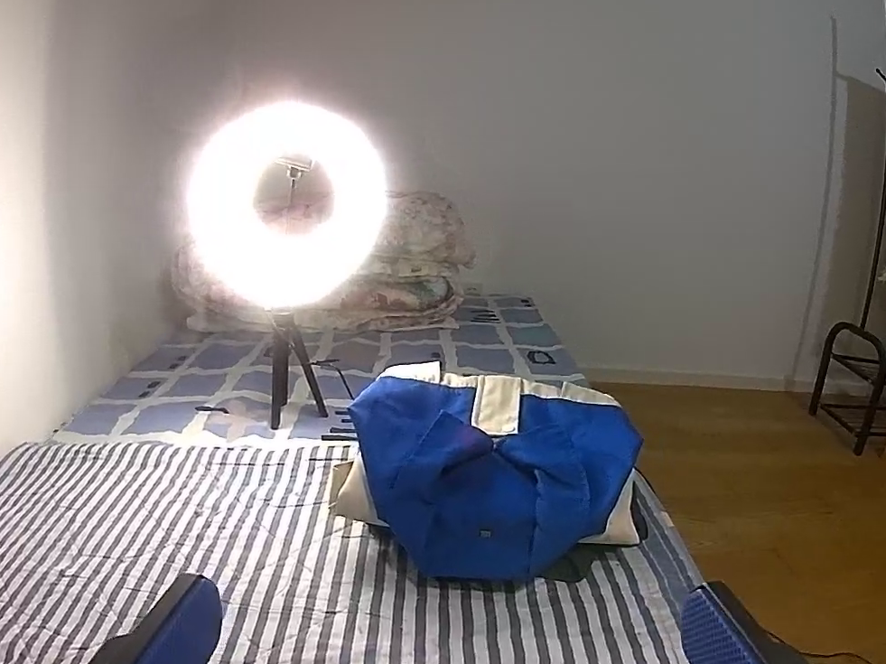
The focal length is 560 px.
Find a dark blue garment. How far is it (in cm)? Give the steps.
Location: (475, 503)
Edge pixels: (364, 470), (614, 502)
Span in the image = sqrt((614 - 364)^2 + (502 - 470)^2) = 252 px
True span ≈ 24.5 cm
Distance = focal length * true span / span in the image = 560 * 24.5 / 252 = 54.4 cm
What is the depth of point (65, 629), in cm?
39.5
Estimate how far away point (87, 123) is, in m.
0.779
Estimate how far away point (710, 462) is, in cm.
149.2
